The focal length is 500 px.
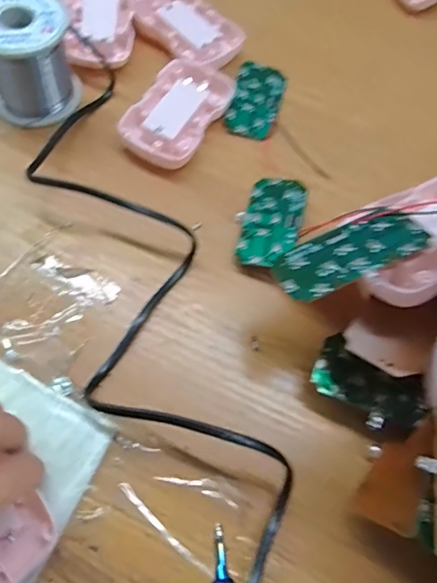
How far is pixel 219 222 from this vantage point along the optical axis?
1.089 ft

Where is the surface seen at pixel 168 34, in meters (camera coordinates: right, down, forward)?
(-0.039, -0.200, 0.387)

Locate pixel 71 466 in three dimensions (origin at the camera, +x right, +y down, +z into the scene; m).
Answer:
(-0.075, 0.089, 0.253)

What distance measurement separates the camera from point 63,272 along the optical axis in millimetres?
305

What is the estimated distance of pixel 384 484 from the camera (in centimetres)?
25.2

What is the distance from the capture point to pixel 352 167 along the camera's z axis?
1.213 ft

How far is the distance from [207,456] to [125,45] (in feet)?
0.992

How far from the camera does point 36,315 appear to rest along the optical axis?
0.291 meters

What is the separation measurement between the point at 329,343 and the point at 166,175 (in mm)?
161

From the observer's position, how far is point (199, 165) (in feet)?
1.159

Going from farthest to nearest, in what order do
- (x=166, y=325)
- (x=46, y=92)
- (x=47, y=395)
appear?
(x=46, y=92)
(x=166, y=325)
(x=47, y=395)

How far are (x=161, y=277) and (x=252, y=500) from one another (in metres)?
0.137

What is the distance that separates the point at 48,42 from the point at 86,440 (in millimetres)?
242

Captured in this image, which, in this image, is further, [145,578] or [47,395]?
[47,395]

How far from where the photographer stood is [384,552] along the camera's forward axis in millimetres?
258

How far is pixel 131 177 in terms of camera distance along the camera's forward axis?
344 mm

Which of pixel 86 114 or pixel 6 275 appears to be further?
pixel 86 114

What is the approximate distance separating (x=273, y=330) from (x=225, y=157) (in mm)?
134

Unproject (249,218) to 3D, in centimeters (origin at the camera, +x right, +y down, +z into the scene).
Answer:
(2.0, -4.8, 33.0)

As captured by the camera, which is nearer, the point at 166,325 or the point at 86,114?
the point at 166,325

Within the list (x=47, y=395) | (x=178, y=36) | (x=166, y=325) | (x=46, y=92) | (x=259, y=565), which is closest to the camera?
(x=259, y=565)

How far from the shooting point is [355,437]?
0.908 ft

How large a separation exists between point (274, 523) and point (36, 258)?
203mm
